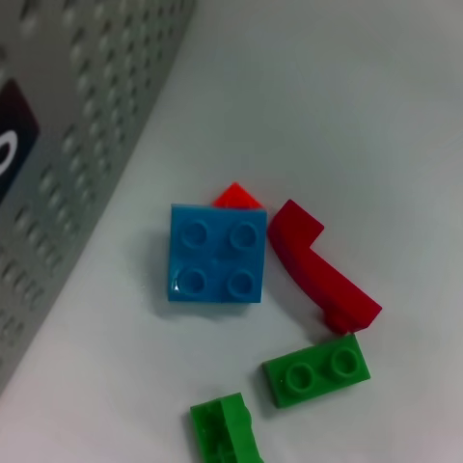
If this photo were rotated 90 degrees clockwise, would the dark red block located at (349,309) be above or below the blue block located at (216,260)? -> below
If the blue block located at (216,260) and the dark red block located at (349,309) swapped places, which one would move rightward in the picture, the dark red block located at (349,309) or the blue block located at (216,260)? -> the blue block
